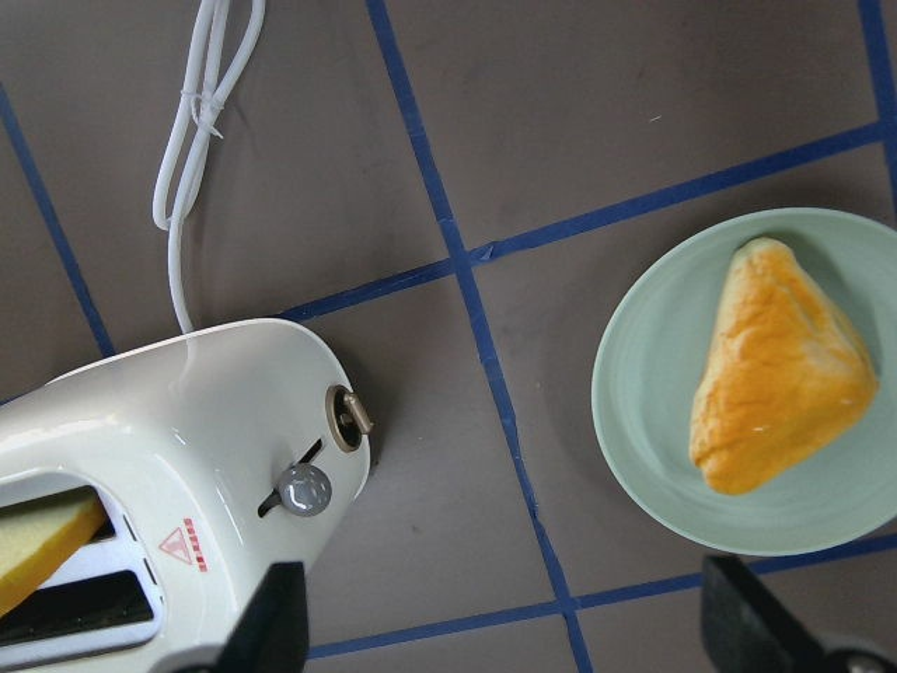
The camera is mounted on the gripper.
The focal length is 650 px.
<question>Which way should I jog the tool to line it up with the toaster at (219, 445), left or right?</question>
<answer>left</answer>
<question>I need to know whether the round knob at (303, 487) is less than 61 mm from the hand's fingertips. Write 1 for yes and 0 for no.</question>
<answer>0</answer>
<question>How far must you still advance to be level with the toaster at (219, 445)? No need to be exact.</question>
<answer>115 mm</answer>
